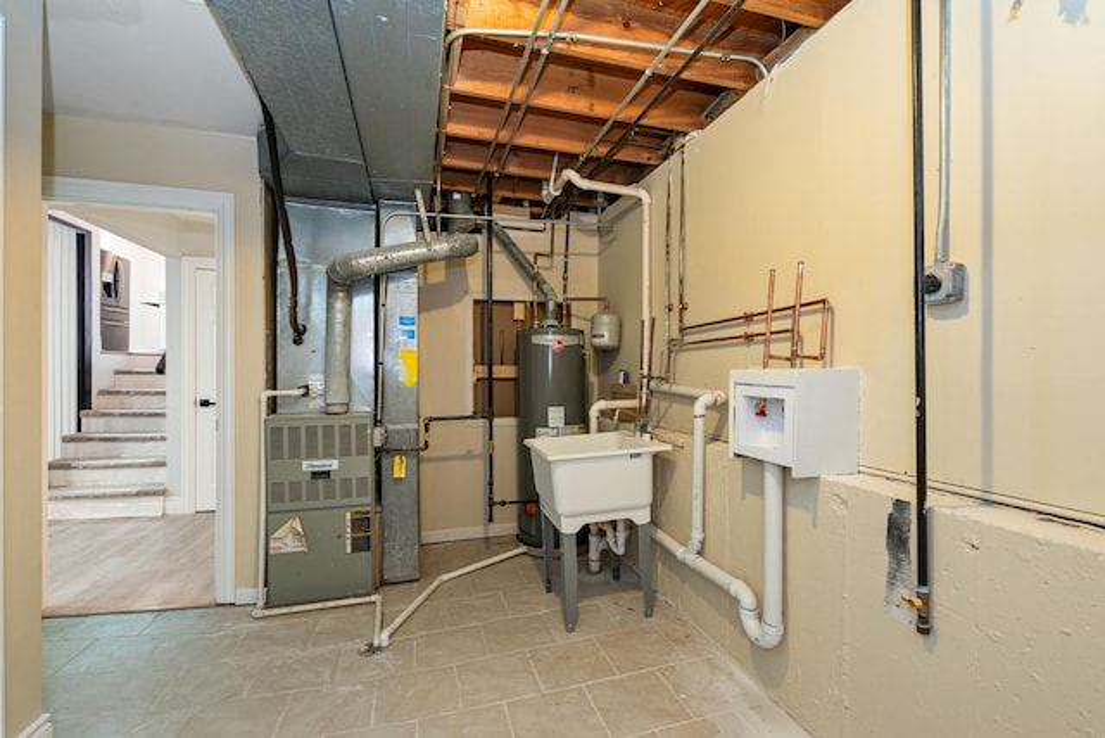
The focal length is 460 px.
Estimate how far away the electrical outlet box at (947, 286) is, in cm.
118.4
